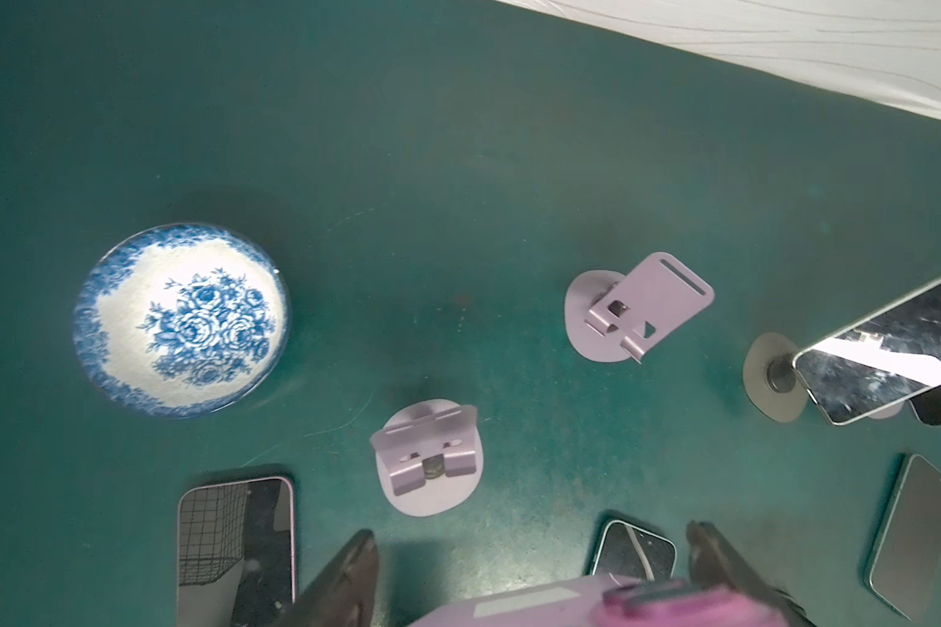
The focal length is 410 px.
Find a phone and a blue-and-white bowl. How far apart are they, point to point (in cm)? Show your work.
Phone: at (921, 507), depth ≈ 43.5 cm
Blue-and-white bowl: at (181, 313), depth ≈ 29.7 cm
Offset across the image ≈ 69.6 cm
Depth offset = 43.5 − 29.7 = 13.8 cm
Distance = √(offset across the image² + depth offset²) = √(69.6² + 13.8²) = 71.0 cm
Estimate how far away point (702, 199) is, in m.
0.440
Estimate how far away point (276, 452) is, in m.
0.309
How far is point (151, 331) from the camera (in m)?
0.285
